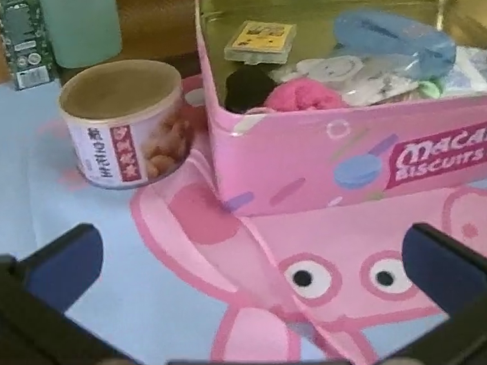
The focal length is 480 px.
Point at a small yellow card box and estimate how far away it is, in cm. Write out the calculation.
Position in the image: (261, 41)
Endpoints: (231, 40), (292, 45)
Apparent size = √((292 - 231)² + (45 - 40)²) = 61 px
Actual size ≈ 5.4 cm
Distance from the camera = focal length · actual size / apparent size = 480 · 5.4 / 61 = 42.5 cm
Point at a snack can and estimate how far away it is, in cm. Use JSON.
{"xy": [124, 128], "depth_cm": 27.2}
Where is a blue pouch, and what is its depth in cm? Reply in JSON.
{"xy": [395, 39], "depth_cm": 37.7}
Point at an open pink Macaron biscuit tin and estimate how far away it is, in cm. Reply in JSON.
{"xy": [435, 154], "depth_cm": 26.6}
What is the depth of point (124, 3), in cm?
50.4
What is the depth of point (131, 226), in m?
0.265
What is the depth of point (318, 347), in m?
0.198
